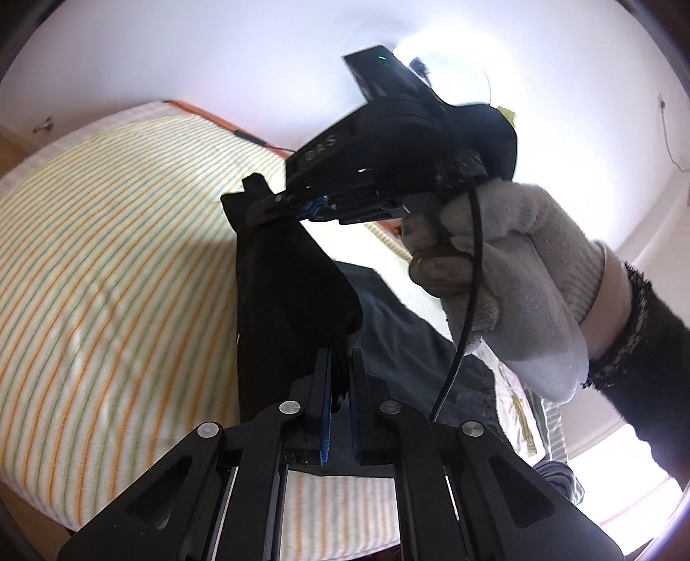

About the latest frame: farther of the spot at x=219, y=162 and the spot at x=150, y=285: the spot at x=219, y=162
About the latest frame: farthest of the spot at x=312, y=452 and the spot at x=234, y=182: the spot at x=234, y=182
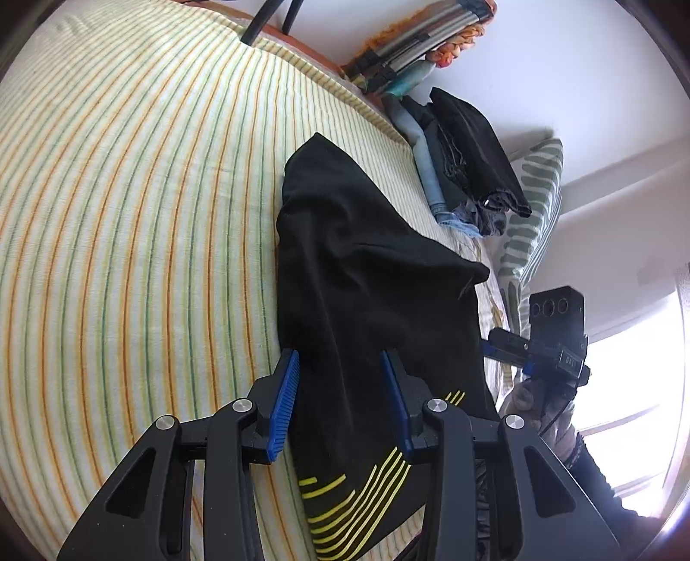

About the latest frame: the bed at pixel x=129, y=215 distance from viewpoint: 0.09 meters
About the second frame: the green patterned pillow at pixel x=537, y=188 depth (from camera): 0.62 meters
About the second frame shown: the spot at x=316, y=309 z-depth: 0.12 meters
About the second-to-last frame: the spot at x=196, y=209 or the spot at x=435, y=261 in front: the spot at x=435, y=261
